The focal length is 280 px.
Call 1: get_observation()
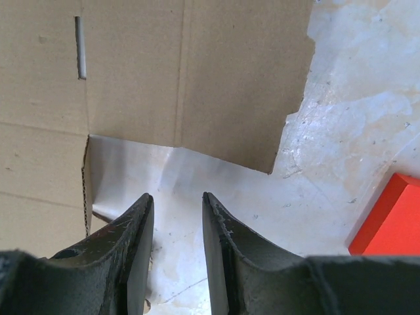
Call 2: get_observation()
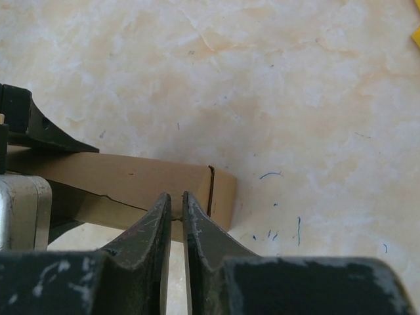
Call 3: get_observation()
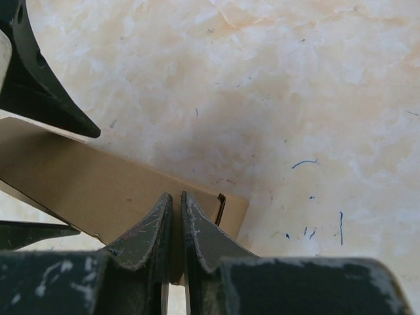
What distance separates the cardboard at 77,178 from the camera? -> The cardboard at 77,178 sits about 16.2 cm away.
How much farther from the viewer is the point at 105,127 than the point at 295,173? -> About 5.5 cm.
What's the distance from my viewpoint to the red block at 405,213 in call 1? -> Looks like 14.0 cm.
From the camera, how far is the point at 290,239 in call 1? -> About 16.7 cm.
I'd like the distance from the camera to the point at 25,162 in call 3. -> Looks like 16.9 cm.
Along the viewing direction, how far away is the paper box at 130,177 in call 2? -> Roughly 17.0 cm from the viewpoint.
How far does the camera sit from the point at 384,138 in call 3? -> It's roughly 22.4 cm from the lens.
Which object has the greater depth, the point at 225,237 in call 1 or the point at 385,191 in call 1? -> It would be the point at 385,191 in call 1.
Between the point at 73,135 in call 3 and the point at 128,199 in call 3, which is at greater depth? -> Probably the point at 73,135 in call 3.
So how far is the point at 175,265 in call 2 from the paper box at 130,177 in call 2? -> The distance is about 13.8 cm.
